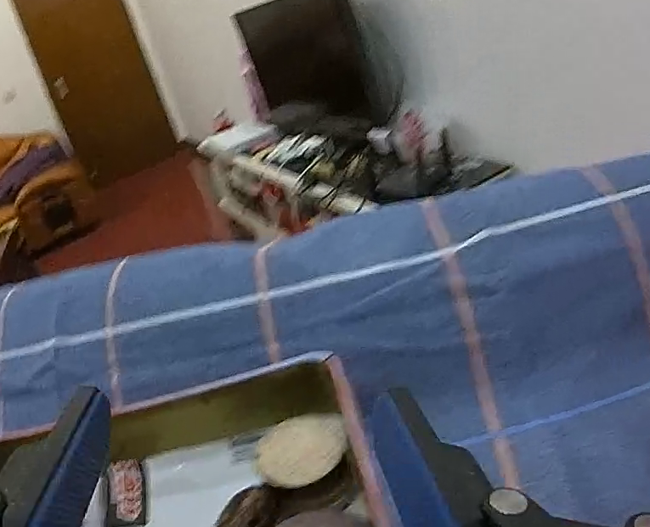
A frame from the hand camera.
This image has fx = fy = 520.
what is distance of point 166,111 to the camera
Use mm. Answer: Depth: 4153 mm.
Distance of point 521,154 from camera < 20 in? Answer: no
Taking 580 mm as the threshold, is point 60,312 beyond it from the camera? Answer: no
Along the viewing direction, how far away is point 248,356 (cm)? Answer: The depth is 24.2 cm.
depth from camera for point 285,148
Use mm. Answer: I'd say 1809 mm.
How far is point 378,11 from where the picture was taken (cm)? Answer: Its depth is about 142.7 cm.
